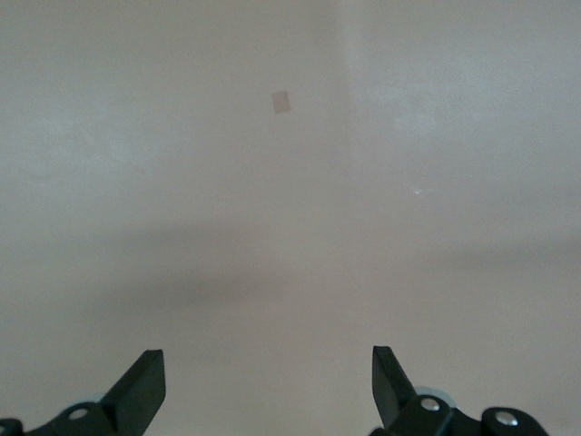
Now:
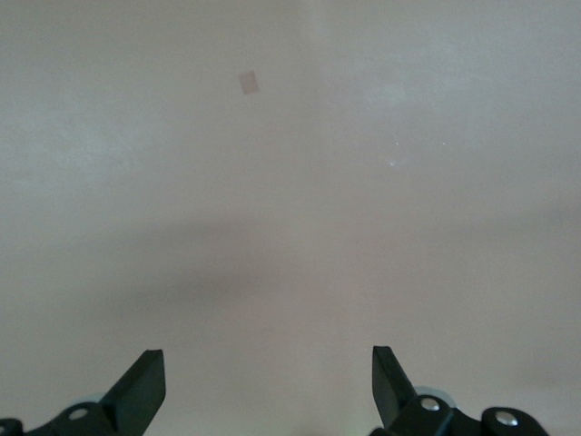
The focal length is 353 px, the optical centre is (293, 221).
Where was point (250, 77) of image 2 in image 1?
[282, 97]
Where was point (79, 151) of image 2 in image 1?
[103, 157]
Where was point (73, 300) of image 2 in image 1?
[80, 308]
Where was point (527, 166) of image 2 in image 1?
[551, 204]
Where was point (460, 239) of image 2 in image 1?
[480, 272]
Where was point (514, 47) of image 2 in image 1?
[545, 87]
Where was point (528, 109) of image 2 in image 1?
[555, 148]
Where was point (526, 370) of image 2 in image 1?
[539, 409]
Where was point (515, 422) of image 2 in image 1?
on the gripper
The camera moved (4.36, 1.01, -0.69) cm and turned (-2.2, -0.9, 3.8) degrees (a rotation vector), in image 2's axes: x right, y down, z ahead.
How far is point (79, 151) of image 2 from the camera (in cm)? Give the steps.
Match in image 1: (103, 157)
Lens distortion: small
Corrected for the turn = (103, 157) rotated by (2.2, 0.9, -3.8) degrees = (105, 156)
Disparity in x = 105 - 79 = 26 px
Pixels from centre = 105 - 293 = -188 px
Depth = (focal length * move right - pixels from centre * move ahead) / disparity = (353 * 4.36 - (-188) * (-0.69)) / 26 = (1539.08 - 129.72) / 26 = 1409.36 / 26 = 54.2 cm
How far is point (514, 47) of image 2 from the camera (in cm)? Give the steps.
Match in image 1: (545, 87)
Lens distortion: small
Corrected for the turn = (545, 87) rotated by (2.2, 0.9, -3.8) degrees = (548, 52)
Disparity in x = 548 - 514 = 34 px
Pixels from centre = 548 - 293 = 255 px
Depth = (focal length * move right - pixels from centre * move ahead) / disparity = (353 * 4.36 - 255 * (-0.69)) / 34 = (1539.08 - (-175.95)) / 34 = 1715.03 / 34 = 50.4 cm
